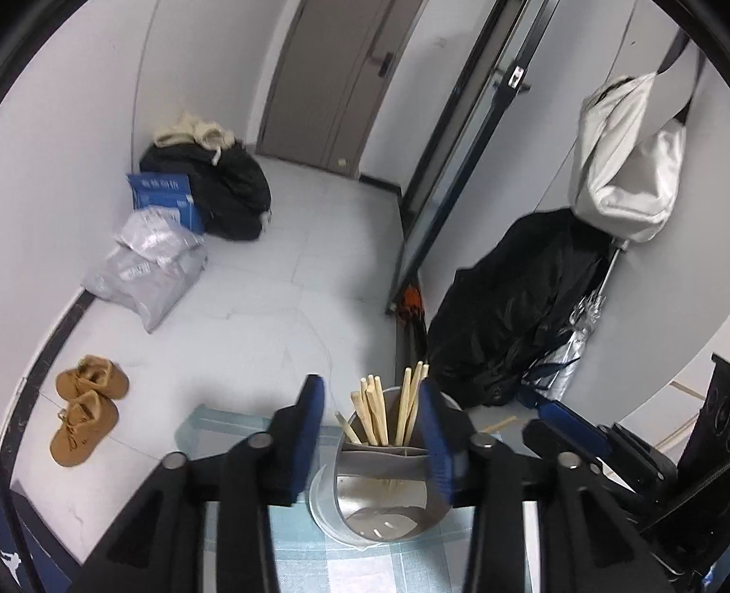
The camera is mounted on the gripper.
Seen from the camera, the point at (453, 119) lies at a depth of 156.8 cm.
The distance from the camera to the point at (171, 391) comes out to 65.8 cm.
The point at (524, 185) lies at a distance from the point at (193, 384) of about 107.4 cm.
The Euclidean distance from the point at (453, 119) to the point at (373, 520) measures 198.5 cm.
